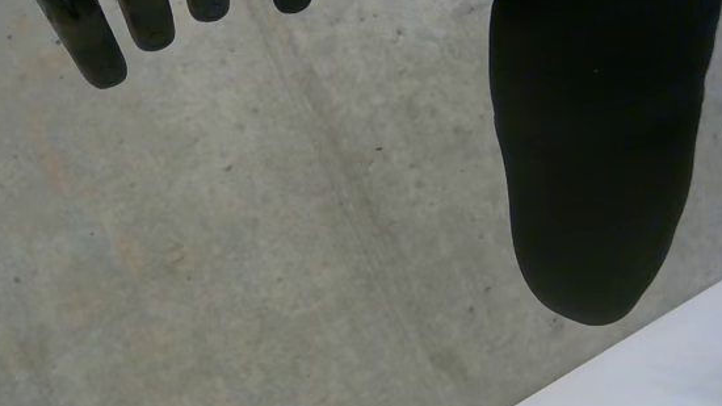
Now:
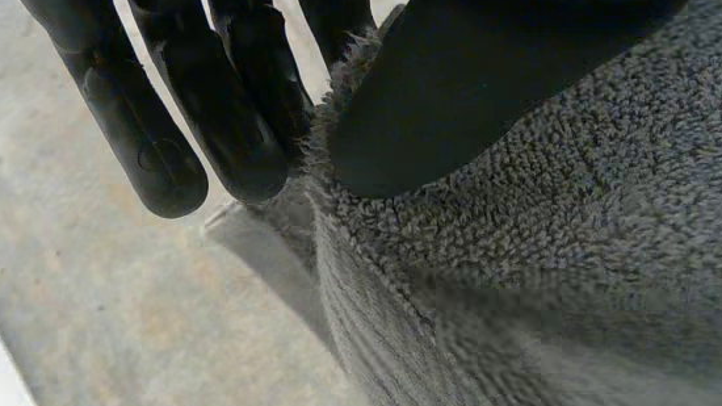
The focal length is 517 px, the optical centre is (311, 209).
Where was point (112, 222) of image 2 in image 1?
[37, 194]
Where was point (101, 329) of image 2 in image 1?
[16, 300]
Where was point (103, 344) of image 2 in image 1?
[16, 316]
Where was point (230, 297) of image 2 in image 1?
[151, 282]
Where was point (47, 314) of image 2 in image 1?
out of view
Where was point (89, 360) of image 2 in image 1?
[1, 331]
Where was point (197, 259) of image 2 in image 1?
[122, 240]
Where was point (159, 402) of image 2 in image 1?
[68, 379]
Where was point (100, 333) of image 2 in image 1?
[14, 304]
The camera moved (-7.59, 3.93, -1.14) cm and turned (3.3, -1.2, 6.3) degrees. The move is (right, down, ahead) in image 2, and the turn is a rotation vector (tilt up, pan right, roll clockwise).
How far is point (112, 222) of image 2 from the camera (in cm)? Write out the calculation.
In image 1: (37, 194)
Lens distortion: small
Corrected for the turn = (37, 194) rotated by (-3.3, 1.2, -6.3) degrees = (52, 253)
Parallax in x = 52 - 112 = -60 px
Pixels from centre = 52 - 311 = -259 px
Depth = (focal length × move right - pixels from centre × move ahead) / parallax = (517 × (-7.59) - (-259) × (-1.14)) / (-60) = (-3924.03 - 295.26) / (-60) = -4219.29 / (-60) = 70.3 cm
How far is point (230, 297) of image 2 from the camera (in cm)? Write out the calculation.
In image 1: (151, 282)
Lens distortion: small
Corrected for the turn = (151, 282) rotated by (-3.3, 1.2, -6.3) degrees = (172, 329)
Parallax in x = 172 - 230 = -58 px
Pixels from centre = 172 - 311 = -139 px
Depth = (focal length × move right - pixels from centre × move ahead) / parallax = (517 × (-7.59) - (-139) × (-1.14)) / (-58) = (-3924.03 - 158.46) / (-58) = -4082.49 / (-58) = 70.4 cm
